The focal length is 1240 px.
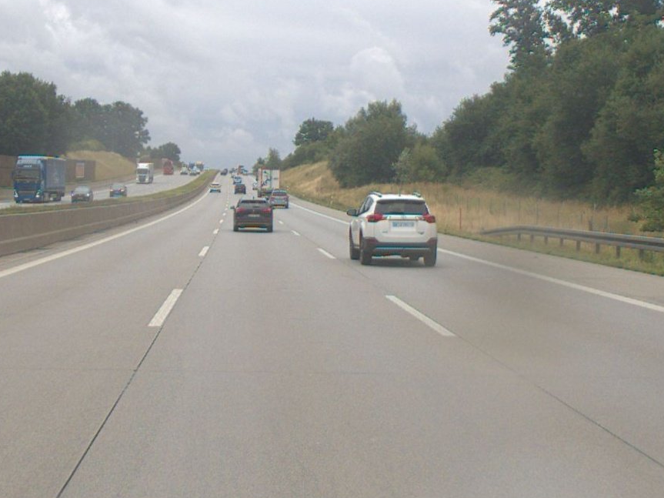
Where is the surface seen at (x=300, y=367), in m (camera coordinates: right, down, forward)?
(-0.29, 1.03, 11.44)

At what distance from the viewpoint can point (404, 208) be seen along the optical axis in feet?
91.3

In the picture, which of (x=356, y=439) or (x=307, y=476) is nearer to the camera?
(x=307, y=476)

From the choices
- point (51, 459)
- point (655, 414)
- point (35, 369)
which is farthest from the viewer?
point (35, 369)

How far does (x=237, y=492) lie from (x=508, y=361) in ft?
19.7

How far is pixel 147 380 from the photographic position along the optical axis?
1054cm

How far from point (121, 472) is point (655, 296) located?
1518 cm

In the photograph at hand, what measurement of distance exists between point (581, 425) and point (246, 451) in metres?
2.56

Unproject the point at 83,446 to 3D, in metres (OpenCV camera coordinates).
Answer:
(-1.54, 1.16, 7.66)

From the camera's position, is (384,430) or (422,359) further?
(422,359)

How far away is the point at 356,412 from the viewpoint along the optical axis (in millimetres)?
9146

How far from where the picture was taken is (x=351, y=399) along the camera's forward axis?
9.65m

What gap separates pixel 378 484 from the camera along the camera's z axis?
6.93m

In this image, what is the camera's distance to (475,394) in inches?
398

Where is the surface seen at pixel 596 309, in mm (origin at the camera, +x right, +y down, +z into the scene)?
(3844, 836, 18315)

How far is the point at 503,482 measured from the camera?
22.7 feet

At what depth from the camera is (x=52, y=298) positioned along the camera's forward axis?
1849cm

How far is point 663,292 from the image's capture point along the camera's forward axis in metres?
21.9

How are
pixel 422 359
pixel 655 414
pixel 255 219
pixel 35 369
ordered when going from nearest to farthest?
pixel 655 414, pixel 35 369, pixel 422 359, pixel 255 219

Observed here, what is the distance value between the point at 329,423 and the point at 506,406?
151cm

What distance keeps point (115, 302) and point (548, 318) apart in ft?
19.9

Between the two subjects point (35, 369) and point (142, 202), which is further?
point (142, 202)

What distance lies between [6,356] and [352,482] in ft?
19.2
